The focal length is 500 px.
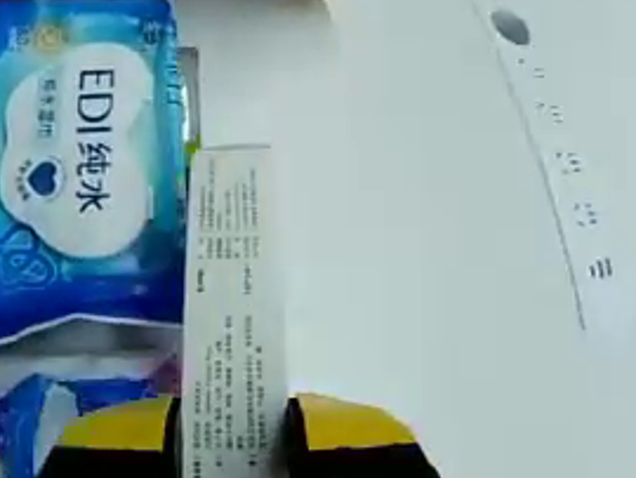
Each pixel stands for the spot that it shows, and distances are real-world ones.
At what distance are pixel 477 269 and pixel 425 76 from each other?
0.450 feet

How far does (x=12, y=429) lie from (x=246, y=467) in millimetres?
108

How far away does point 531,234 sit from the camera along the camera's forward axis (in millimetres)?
311

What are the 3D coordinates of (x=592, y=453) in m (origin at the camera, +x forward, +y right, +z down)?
(0.277, 0.190, 0.147)

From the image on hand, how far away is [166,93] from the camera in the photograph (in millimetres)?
223

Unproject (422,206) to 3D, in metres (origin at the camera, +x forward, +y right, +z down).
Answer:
(0.293, 0.063, -0.019)

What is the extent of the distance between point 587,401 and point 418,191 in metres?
0.186

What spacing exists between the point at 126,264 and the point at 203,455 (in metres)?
0.118

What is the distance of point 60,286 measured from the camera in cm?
19.0

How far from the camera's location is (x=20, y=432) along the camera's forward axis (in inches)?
5.82

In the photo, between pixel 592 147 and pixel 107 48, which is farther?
pixel 592 147

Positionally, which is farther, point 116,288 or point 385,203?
point 385,203

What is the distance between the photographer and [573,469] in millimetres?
269

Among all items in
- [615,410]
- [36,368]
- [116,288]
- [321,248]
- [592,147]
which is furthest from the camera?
[592,147]

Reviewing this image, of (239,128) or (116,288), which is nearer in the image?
(116,288)

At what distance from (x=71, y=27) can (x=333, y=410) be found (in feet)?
0.743

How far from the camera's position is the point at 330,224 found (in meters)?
0.271

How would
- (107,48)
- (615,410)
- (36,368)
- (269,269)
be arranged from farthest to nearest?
(615,410), (107,48), (36,368), (269,269)

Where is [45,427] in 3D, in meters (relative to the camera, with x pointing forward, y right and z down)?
(0.149, -0.093, 0.071)

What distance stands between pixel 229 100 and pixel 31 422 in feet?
0.671

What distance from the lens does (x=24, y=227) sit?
19.1 cm

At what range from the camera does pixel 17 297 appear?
181 millimetres

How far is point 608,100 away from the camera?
392 millimetres
